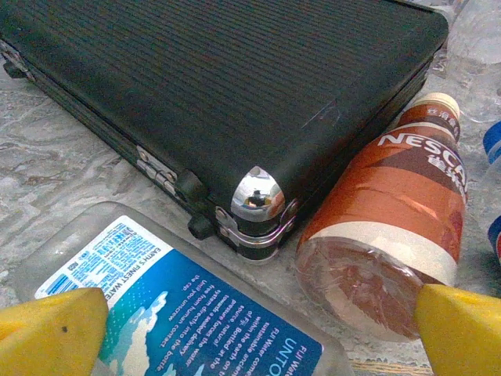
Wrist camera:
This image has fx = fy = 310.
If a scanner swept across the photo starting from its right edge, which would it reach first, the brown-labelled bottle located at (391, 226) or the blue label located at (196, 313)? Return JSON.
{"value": "the brown-labelled bottle"}
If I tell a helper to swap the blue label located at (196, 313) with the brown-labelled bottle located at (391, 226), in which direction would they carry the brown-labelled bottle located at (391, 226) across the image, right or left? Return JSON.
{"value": "left"}
